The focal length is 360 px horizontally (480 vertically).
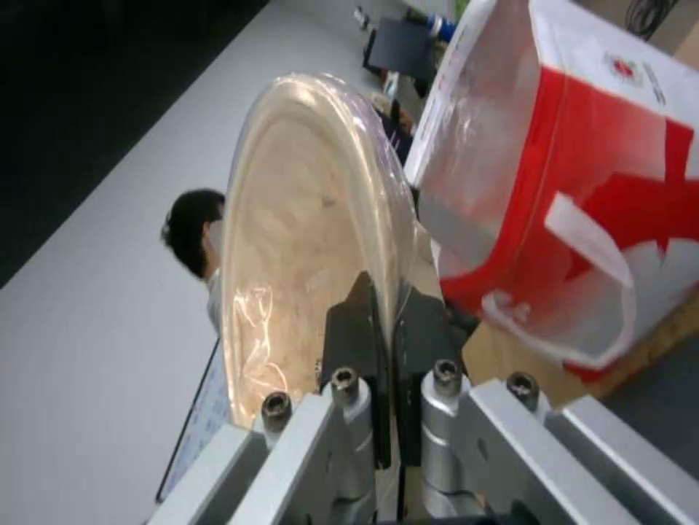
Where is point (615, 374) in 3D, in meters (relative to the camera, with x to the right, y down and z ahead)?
(0.363, 0.110, 0.478)

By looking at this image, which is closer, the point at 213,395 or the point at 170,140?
the point at 213,395

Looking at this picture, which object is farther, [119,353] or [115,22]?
[115,22]

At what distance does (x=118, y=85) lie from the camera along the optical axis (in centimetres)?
400.9

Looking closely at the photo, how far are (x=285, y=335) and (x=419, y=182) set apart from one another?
1.428 ft

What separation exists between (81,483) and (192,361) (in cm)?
91.6

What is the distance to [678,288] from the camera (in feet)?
1.227

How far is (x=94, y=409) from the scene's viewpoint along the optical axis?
8.439ft

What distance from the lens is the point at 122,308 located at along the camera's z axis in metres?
2.967

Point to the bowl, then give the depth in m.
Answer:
(306, 240), 0.190 m

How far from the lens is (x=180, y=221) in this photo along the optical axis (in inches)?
46.57

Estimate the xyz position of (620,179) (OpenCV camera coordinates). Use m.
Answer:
(0.258, -0.062, 0.333)

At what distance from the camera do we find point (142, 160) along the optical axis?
3740 mm

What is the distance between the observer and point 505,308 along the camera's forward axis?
38.9 cm

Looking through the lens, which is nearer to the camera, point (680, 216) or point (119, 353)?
point (680, 216)

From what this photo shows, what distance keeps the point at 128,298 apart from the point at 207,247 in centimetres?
234.1

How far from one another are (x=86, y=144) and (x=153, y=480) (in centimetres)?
259.1

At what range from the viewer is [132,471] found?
2.470 m
